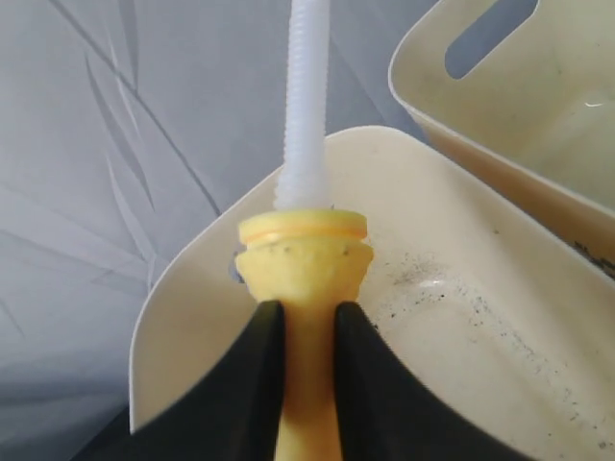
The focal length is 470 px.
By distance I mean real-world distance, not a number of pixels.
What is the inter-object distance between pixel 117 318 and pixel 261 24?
11.72 inches

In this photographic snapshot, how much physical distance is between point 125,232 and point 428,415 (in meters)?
0.372

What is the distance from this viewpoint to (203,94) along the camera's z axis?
0.368 metres

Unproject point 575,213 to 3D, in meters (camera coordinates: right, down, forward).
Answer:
(0.097, 0.002, 0.172)

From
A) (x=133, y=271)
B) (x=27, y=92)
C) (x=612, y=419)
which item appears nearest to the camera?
(x=612, y=419)

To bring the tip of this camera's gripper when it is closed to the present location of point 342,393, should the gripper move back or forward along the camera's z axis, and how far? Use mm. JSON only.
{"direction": "back", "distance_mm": 21}

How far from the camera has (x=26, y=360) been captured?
17.43 inches

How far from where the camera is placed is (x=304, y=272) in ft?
0.351

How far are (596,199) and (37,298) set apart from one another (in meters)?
0.433

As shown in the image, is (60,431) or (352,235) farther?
(60,431)

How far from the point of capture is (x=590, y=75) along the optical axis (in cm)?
34.3

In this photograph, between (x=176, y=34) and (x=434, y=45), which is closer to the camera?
(x=434, y=45)

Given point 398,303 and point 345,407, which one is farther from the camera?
point 398,303

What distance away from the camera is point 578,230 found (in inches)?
7.15

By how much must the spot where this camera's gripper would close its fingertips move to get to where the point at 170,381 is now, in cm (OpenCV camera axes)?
(-6.8, 5.3, 11.4)

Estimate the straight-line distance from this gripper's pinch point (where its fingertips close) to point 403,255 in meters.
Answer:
0.205

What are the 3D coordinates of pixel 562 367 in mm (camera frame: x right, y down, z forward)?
(134, 83, 250)

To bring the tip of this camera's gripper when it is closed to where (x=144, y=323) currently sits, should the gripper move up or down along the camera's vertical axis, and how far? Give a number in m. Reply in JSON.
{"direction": "down", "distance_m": 0.027}

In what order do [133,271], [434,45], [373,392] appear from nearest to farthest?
[373,392] < [434,45] < [133,271]

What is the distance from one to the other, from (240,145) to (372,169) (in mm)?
178

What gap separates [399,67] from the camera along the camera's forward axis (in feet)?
0.889

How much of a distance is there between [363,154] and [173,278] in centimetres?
12.4

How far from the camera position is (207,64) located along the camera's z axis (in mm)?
358

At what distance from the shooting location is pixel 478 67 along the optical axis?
309mm

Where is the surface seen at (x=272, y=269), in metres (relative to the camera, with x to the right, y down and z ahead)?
(-0.008, 0.014, 0.109)

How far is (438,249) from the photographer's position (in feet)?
0.964

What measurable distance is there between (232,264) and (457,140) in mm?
150
